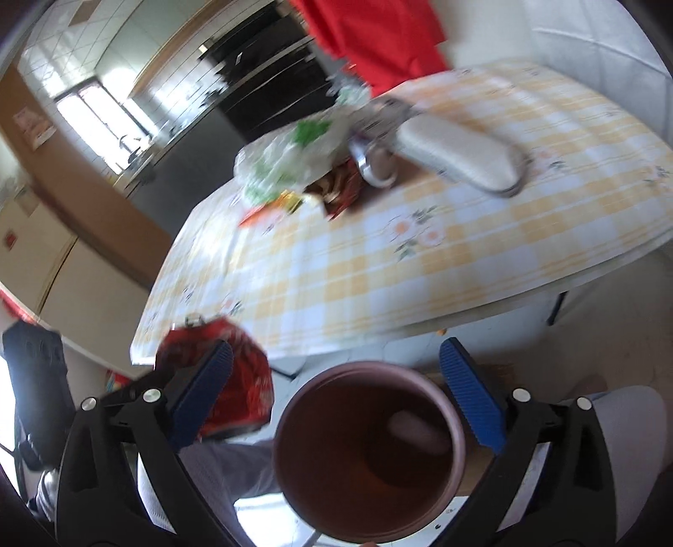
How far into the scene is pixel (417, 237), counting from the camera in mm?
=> approx. 256 mm
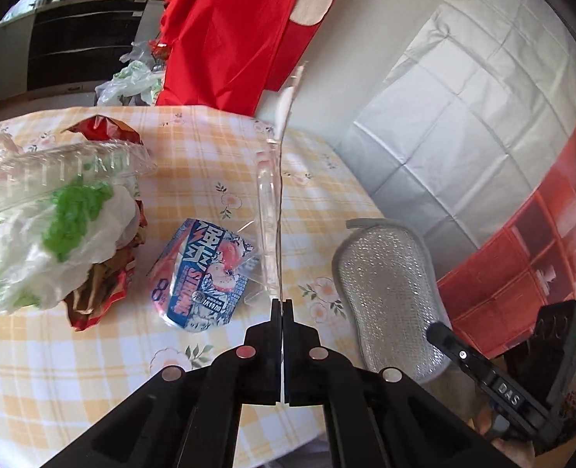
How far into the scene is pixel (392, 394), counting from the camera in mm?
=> approx. 54 mm
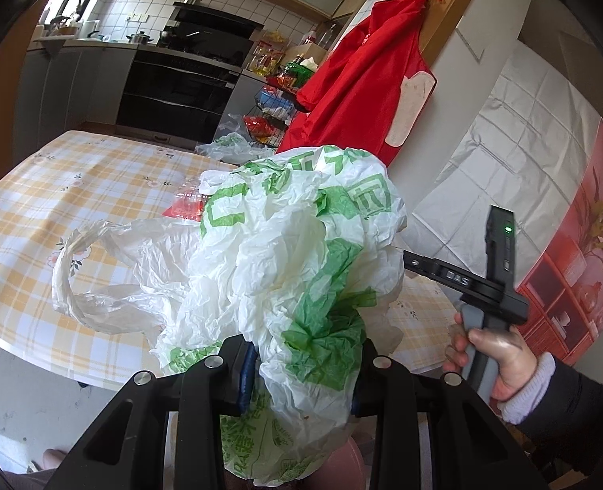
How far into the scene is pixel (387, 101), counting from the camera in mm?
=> approx. 598 mm
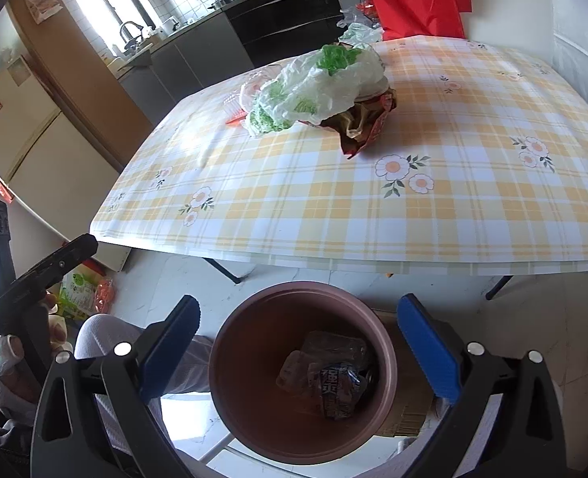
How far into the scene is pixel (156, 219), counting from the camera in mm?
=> approx. 370 mm
